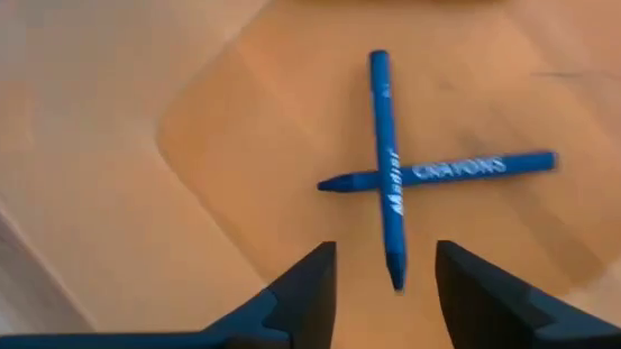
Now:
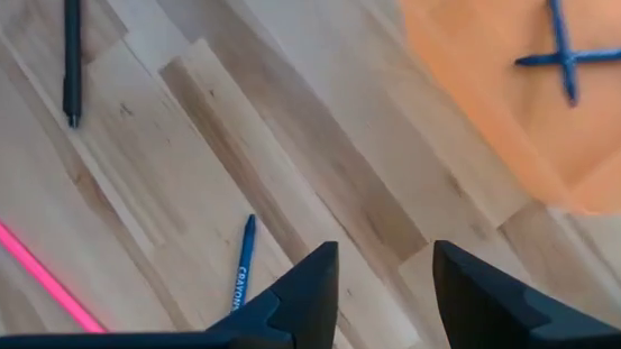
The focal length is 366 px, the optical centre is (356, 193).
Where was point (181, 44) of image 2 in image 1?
out of view
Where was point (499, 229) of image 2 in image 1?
out of view
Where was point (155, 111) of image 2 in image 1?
out of view
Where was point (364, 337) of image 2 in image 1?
out of view
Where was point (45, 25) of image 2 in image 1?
out of view
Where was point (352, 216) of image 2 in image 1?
out of view
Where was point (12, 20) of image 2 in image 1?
out of view
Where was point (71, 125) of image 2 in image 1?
out of view
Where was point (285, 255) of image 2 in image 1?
out of view
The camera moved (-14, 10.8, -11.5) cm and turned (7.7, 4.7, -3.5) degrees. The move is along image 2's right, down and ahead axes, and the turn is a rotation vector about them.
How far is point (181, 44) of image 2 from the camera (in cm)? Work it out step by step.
In image 1: out of view, so can't triangulate
Depth by eye ≈ 28.3 cm
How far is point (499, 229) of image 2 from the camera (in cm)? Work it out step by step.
In image 1: out of view, so can't triangulate
Depth by eye ≈ 25.8 cm
